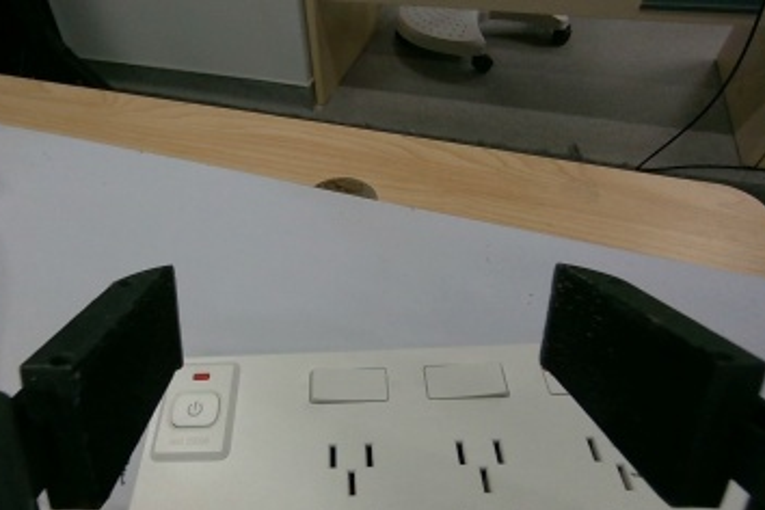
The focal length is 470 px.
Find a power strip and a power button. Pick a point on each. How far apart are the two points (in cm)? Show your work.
Power strip: pixel (409, 433), depth ≈ 16.6 cm
Power button: pixel (195, 407), depth ≈ 17.9 cm
Difference in the image plane ≈ 7.9 cm
Depth difference = 17.9 - 16.6 = 1.3 cm
Distance = sqrt(difference in the image plane^2 + depth difference^2) = sqrt(7.9^2 + 1.3^2) = 8.0 cm
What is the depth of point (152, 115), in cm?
41.9
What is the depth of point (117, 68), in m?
1.627
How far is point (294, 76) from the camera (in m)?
1.456
